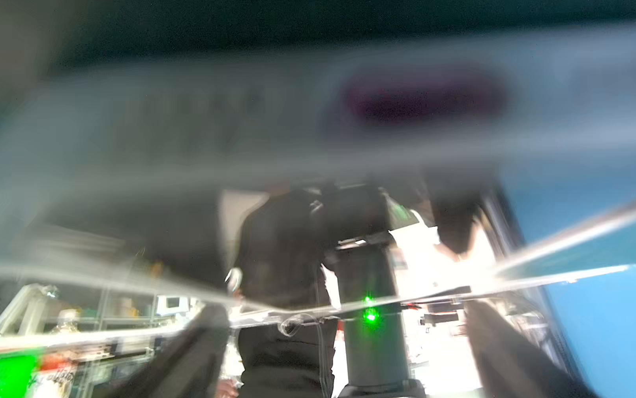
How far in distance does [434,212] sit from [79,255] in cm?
12.4

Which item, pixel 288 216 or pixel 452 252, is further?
pixel 452 252

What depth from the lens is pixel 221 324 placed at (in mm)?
104

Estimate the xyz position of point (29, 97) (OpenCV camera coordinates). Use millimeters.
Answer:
(-69, -23, 68)

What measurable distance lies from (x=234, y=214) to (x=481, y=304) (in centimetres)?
9.1

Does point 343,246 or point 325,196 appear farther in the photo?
point 343,246

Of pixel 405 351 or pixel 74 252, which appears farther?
pixel 405 351

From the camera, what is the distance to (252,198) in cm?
8.7

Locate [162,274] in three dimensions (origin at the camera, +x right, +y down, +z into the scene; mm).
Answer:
(-62, 27, 114)

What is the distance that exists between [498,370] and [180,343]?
3.75 inches

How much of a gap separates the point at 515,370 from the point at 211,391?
0.304 ft

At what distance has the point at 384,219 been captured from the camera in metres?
0.100

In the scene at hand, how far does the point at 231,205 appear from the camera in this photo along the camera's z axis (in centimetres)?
8.9

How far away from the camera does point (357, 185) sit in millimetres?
82

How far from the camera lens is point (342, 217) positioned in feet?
0.325

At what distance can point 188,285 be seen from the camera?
126 millimetres

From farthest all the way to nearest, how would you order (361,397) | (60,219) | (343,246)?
1. (361,397)
2. (343,246)
3. (60,219)

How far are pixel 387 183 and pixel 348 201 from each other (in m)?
0.015

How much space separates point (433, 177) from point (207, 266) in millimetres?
95

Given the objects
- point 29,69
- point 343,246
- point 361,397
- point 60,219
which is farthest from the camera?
point 361,397

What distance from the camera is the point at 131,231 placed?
0.095 meters

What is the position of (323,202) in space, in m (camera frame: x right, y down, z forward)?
(0.002, 0.001, 0.090)

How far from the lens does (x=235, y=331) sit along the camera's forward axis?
432 mm
